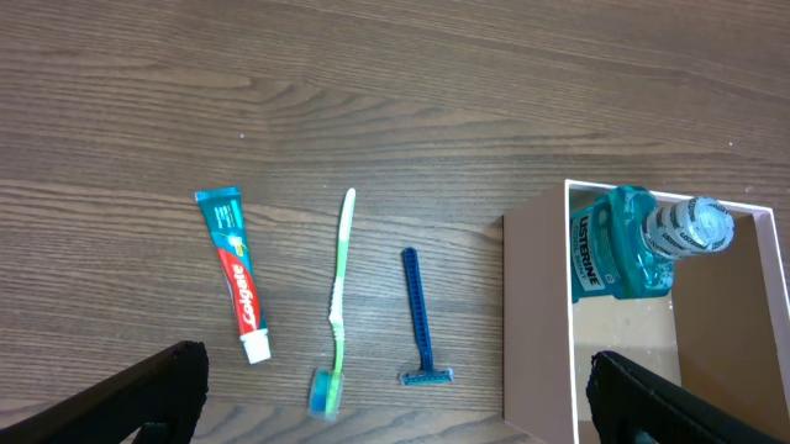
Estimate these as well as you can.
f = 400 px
the toothpaste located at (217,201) left or right of hand - Left
required lateral move for the Listerine bottle - Right
